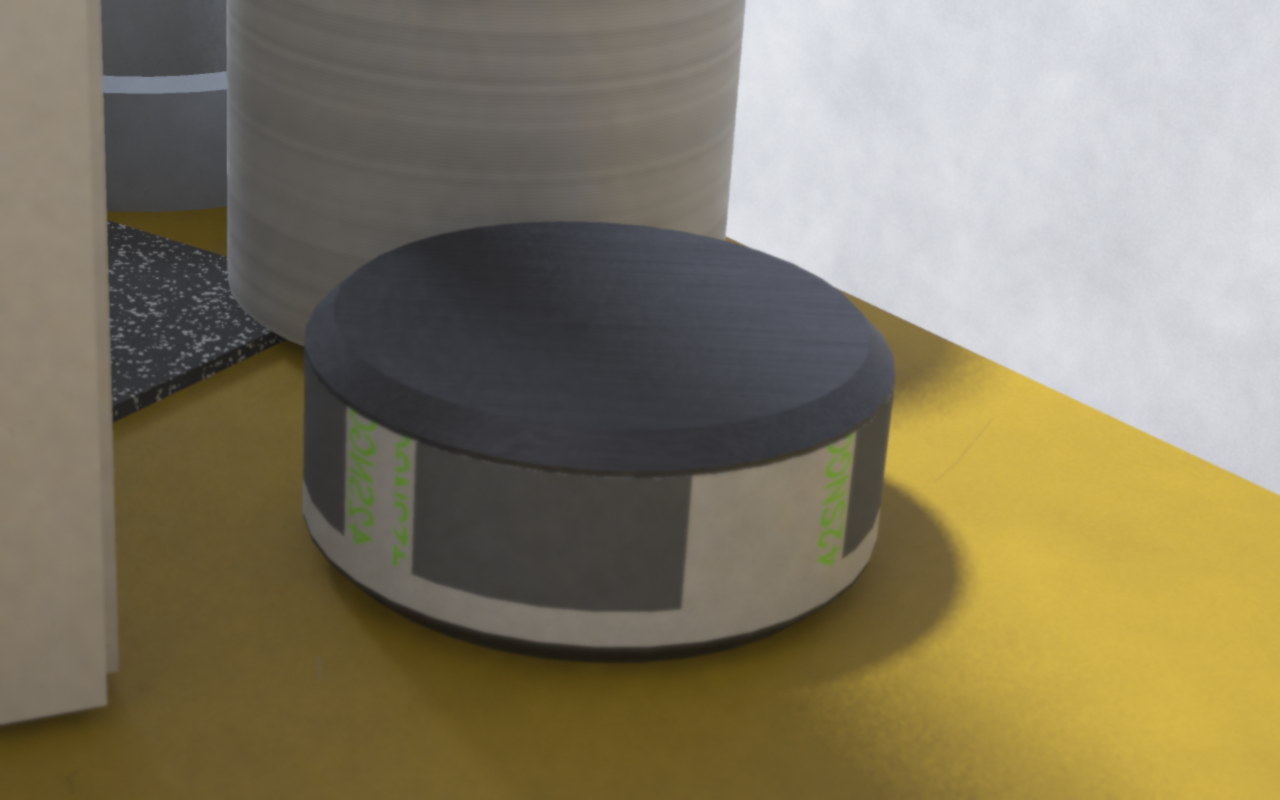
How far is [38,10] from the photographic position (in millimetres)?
266

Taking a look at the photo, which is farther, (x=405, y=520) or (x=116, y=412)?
(x=116, y=412)

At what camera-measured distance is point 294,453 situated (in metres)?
0.381

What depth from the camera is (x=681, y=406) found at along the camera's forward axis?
32.2 cm

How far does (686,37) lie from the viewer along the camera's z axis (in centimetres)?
39.6

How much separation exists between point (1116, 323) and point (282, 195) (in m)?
0.435

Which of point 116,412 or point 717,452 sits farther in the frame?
point 116,412

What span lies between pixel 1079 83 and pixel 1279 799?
493 millimetres

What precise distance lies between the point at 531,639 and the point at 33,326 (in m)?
0.081

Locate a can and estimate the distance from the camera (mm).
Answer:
[594,439], 313 mm

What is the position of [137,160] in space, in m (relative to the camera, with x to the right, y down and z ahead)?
(-0.097, -0.046, 0.469)

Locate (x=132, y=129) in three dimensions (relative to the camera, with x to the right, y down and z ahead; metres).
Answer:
(-0.097, -0.052, 0.466)

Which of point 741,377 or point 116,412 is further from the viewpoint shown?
point 116,412

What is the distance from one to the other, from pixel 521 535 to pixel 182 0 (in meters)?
0.265

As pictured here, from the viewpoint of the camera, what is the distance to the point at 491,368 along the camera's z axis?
32.9 cm

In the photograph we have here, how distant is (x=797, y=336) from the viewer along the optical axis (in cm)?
34.6

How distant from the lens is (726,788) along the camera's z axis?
11.92 inches

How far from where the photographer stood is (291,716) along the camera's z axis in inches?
12.26
